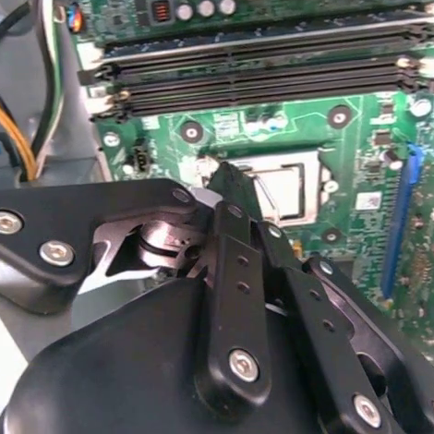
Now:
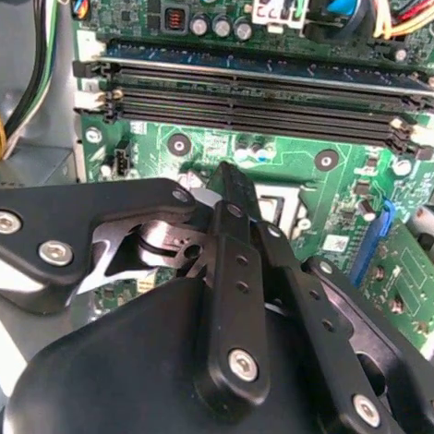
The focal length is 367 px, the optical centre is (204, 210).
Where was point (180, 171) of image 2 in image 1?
[198, 157]
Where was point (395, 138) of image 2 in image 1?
[405, 78]
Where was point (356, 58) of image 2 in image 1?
[347, 6]
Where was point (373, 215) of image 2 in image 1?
[400, 163]
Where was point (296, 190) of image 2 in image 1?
[315, 153]
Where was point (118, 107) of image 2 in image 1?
[127, 107]
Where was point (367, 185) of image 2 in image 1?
[388, 133]
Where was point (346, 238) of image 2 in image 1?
[379, 194]
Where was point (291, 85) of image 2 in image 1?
[285, 48]
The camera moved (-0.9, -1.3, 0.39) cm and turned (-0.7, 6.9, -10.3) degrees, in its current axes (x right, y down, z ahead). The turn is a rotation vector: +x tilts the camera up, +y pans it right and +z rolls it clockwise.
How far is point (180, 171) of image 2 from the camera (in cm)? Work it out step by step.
Match in image 1: (198, 157)
Lens distortion: small
Corrected for the turn = (198, 157) rotated by (0.7, -6.9, 10.3) degrees = (164, 148)
Disparity in y = 148 − 171 = -23 px
Pixels from centre = 148 − 210 = -62 px
Depth = (focal length × move down − pixels from centre × move ahead) ÷ disparity = (367 × (-1.3) − (-62) × 0.39) ÷ (-23) = (-477.1 − (-24.18)) ÷ (-23) = -452.92 ÷ (-23) = 19.7 cm
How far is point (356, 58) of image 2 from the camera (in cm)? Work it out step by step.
Match in image 1: (347, 6)
Lens distortion: small
Corrected for the turn = (347, 6) rotated by (0.7, -6.9, 10.3) degrees = (332, 33)
Disparity in y = 33 − 58 = -25 px
Pixels from centre = 33 − 210 = -177 px
Depth = (focal length × move down − pixels from centre × move ahead) ÷ disparity = (367 × (-1.3) − (-177) × 0.39) ÷ (-25) = (-477.1 − (-69.03)) ÷ (-25) = -408.07 ÷ (-25) = 16.3 cm
